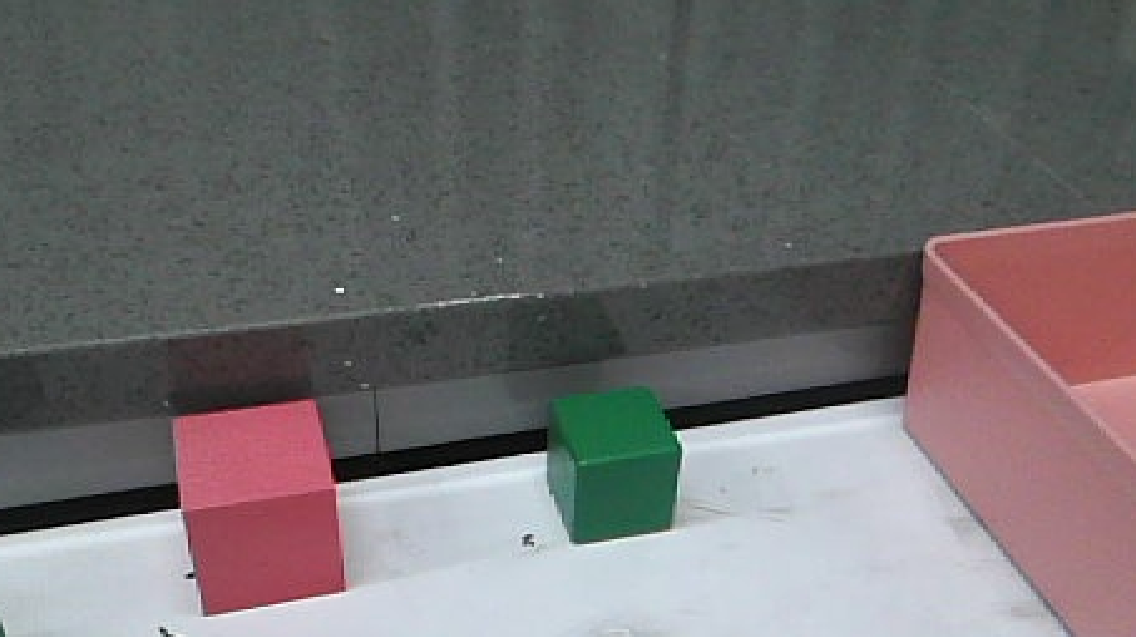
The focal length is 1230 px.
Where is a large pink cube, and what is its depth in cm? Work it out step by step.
Pixel: (254, 467)
Opposite edges: (243, 409), (275, 600)
Apparent size = sqrt((275 - 243)**2 + (600 - 409)**2) = 194 px
Actual size ~ 8.1 cm
Depth = focal length * actual size / apparent size = 1230 * 8.1 / 194 = 51.4 cm
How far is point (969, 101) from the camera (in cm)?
72.1
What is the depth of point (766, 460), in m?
0.605
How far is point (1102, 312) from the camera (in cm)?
62.3
